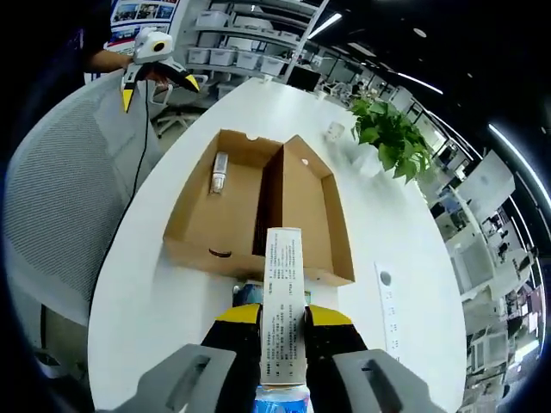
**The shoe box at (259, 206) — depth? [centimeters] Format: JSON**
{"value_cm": 37.5}

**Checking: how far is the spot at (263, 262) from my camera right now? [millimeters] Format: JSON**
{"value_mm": 223}

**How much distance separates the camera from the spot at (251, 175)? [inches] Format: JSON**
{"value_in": 16.6}

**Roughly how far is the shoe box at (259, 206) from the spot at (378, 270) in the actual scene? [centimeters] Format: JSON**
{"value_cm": 31.9}

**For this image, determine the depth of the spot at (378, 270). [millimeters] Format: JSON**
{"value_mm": 392}

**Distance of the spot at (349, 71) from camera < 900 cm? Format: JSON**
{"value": true}

